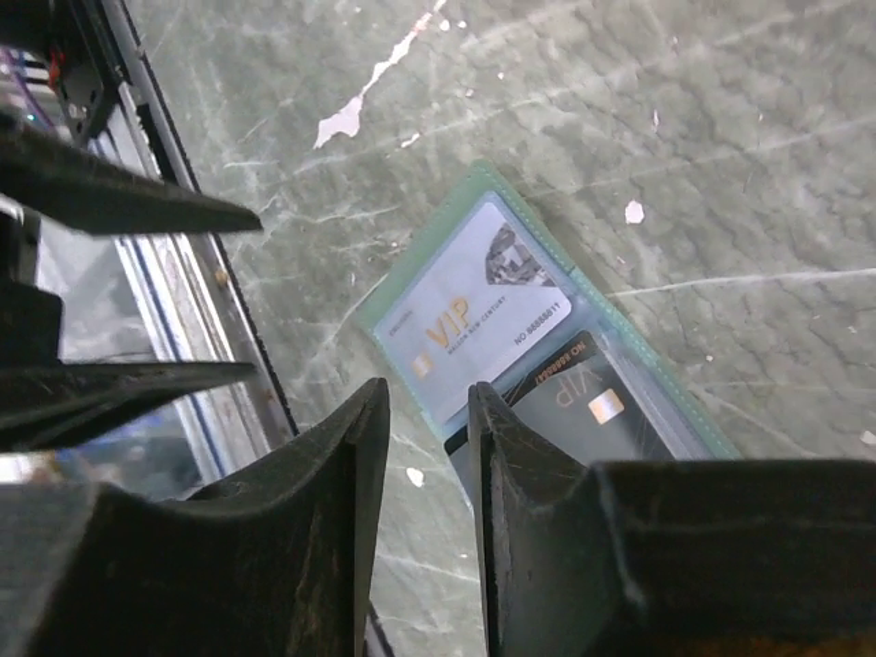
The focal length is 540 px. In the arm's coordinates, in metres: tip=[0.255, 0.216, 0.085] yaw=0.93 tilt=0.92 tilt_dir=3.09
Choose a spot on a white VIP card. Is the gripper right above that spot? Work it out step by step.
White VIP card: pixel (485, 301)
Where the gripper would land: (542, 348)
Offset right in the image ≈ -0.026 m
Offset up in the image ≈ 0.015 m
Image right, in the arm's axes = (cos(yaw), sin(yaw)) = (cos(0.93), sin(0.93)) = (0.598, 0.802)
Image up, in the arm's axes = (-sin(yaw), cos(yaw)) = (-0.802, 0.598)
Move = offset right · image right + offset up · image up = -0.026 · (0.598, 0.802) + 0.015 · (-0.802, 0.598) = (-0.028, -0.012) m
Goal = tip + move = (0.255, 0.216) + (-0.028, -0.012) = (0.227, 0.204) m
Length of the move = √((-0.028)² + (-0.012)²) = 0.030 m
Lined up (within 0.02 m)? 0.030 ≥ 0.02, so no
